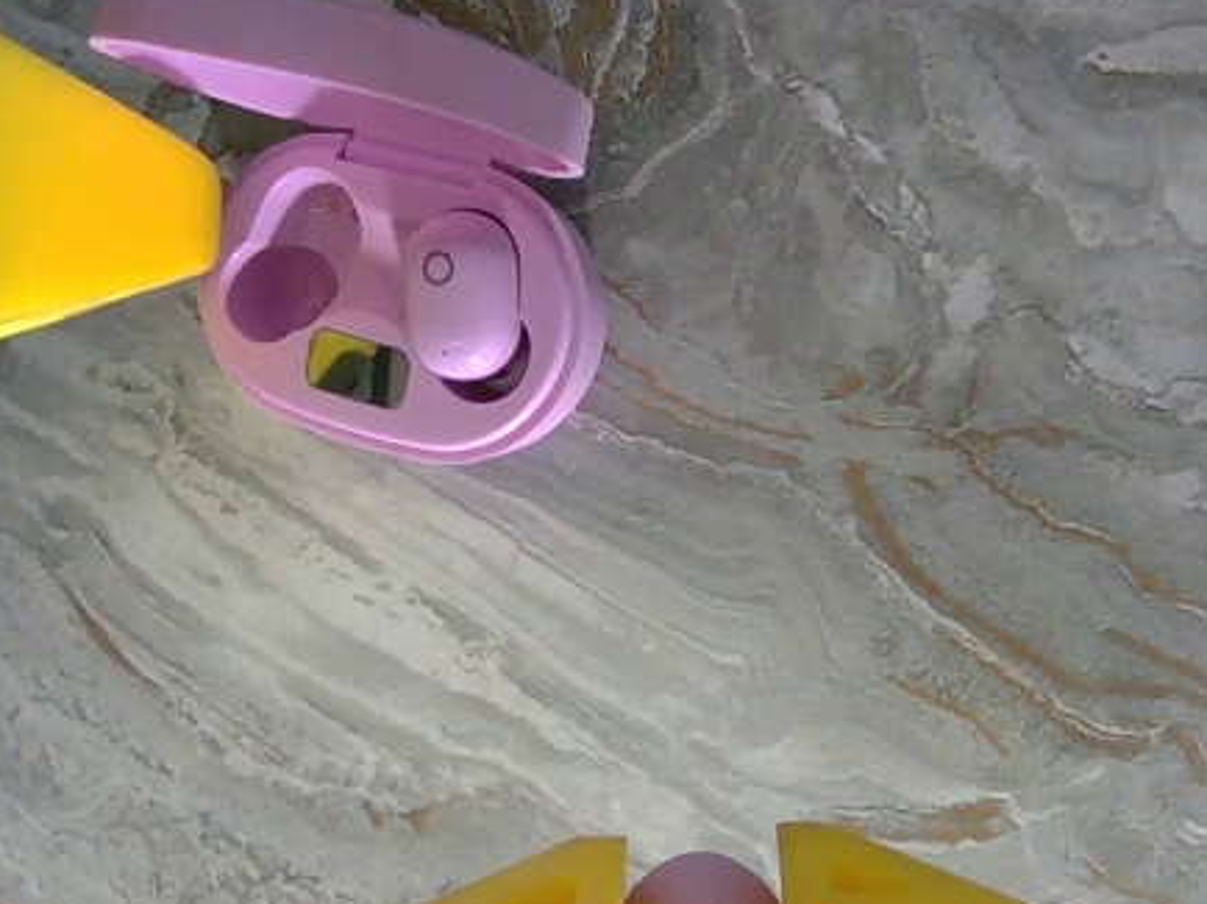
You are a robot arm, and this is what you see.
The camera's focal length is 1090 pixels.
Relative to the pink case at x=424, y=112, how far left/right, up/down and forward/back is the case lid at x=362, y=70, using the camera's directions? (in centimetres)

left 0.5, then up 0.3, then back 0.5

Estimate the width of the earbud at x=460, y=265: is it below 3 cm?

Yep.

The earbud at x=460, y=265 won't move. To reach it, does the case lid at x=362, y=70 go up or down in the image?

down

